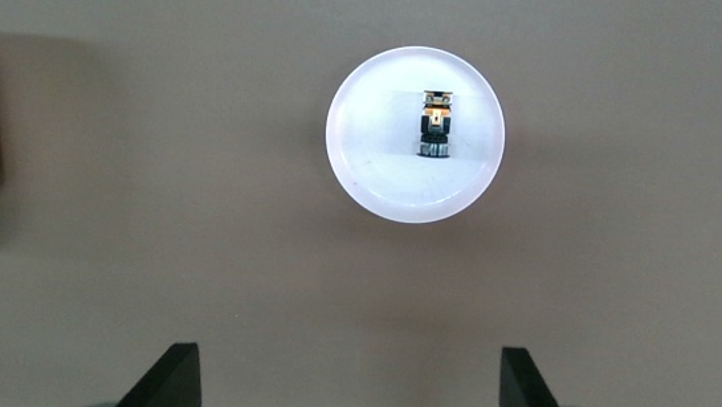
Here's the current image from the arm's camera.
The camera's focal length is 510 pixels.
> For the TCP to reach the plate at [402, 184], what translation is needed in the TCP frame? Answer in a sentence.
My fingers reach the plate at [402, 184] once I move 29 millimeters right, 1 millimeter up and 396 millimeters forward.
